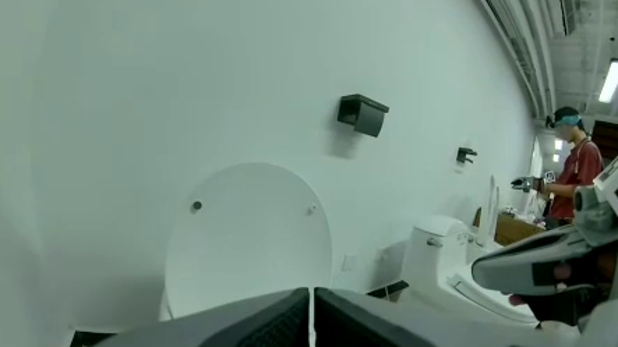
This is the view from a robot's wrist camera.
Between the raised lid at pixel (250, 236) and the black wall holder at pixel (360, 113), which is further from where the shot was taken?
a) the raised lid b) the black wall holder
b
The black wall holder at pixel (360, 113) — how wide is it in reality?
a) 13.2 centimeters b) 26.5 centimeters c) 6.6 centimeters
a
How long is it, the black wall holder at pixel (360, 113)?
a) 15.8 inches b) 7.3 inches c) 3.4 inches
b
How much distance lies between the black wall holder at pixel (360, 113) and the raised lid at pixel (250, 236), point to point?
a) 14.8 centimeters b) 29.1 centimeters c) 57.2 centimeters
c
